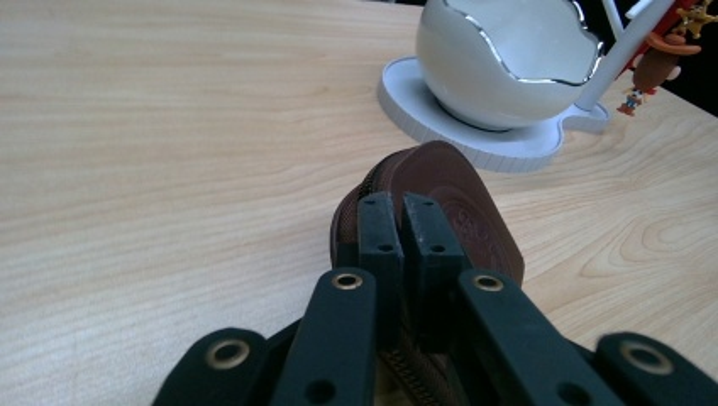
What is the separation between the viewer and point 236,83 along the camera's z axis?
0.284 m

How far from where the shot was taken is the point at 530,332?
0.190 feet

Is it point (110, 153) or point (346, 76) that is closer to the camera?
point (110, 153)

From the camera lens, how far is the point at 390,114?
299mm

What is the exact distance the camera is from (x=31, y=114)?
0.209 metres

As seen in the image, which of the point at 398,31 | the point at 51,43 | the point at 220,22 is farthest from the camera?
the point at 398,31

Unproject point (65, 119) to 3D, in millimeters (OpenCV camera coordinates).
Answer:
(-172, -49, 213)

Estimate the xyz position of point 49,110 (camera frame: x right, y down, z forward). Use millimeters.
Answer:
(-182, -55, 214)

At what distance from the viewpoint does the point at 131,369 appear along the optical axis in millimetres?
132

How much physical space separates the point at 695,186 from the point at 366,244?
1.331 ft

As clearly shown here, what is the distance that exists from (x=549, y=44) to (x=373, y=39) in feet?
0.626

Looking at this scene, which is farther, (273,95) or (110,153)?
(273,95)

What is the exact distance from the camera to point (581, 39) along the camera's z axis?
11.23 inches

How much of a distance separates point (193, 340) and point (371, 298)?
11.0cm

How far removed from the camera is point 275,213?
0.656ft

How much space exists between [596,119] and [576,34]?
114 millimetres

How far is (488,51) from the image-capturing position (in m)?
0.234

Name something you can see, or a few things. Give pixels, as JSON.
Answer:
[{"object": "brown pouch", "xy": [461, 200]}]
